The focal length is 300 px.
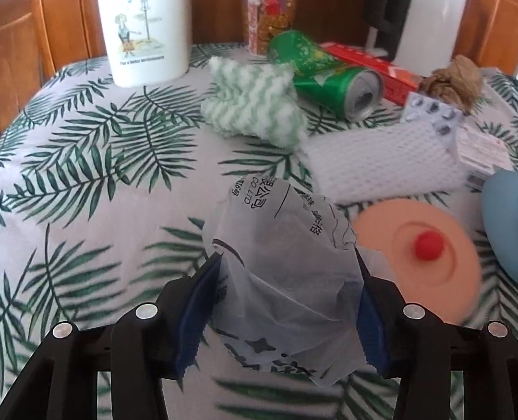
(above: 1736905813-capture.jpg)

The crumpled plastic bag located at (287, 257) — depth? 3.5 inches
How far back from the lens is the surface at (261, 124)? 7.9 inches
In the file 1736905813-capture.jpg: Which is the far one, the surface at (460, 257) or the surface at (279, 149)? the surface at (279, 149)
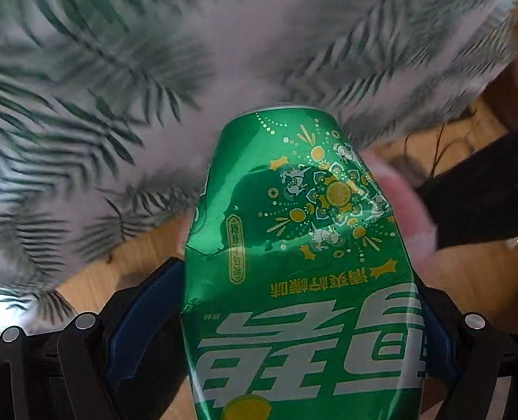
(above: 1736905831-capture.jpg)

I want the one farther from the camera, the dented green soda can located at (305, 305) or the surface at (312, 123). the surface at (312, 123)
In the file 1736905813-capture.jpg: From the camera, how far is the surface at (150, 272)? 6.2 inches
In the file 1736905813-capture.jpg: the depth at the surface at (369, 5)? 11.2 inches
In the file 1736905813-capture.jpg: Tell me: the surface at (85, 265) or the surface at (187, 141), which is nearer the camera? the surface at (85, 265)
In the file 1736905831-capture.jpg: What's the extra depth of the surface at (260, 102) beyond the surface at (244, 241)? 3.4 inches
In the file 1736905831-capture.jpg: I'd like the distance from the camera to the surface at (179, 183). 9.8 inches
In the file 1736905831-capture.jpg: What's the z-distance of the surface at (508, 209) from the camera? 10.2 inches
